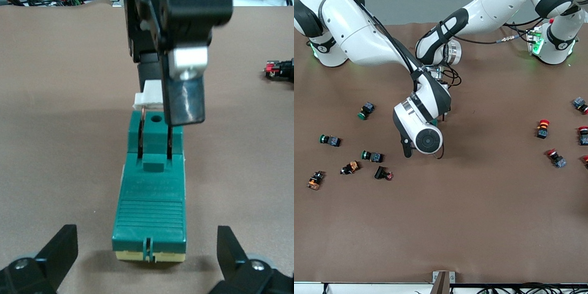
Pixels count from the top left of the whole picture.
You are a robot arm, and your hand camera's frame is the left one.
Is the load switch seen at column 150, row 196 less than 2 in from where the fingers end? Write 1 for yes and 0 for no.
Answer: 1
